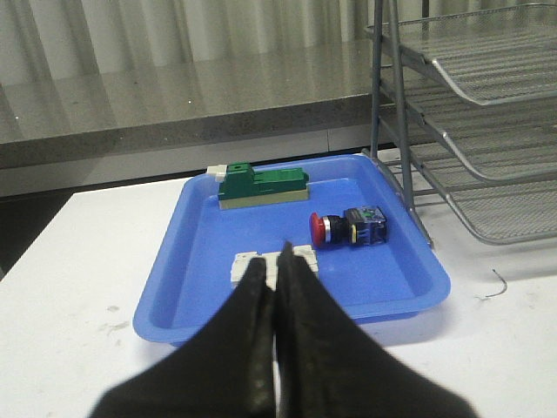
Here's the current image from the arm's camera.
Find the depth of the surface at (431, 299). I need it in cm. No need to be exact. Answer in a sentence.
As far as I can tell, the surface at (431, 299) is 33 centimeters from the camera.
Find the depth of the surface at (225, 293). I need it in cm. No need to be exact. Answer in a sentence.
As far as I can tell, the surface at (225, 293) is 41 centimeters from the camera.
Find the depth of the surface at (494, 344). I need it in cm. No need to be exact. Answer in a sentence.
As far as I can tell, the surface at (494, 344) is 32 centimeters from the camera.
Find the depth of the surface at (63, 345). I need it in cm. No need to be exact. Answer in a sentence.
As far as I can tell, the surface at (63, 345) is 38 centimeters from the camera.
Find the depth of the surface at (94, 21). I need it in cm. No need to be exact. Answer in a sentence.
As far as I can tell, the surface at (94, 21) is 114 centimeters from the camera.
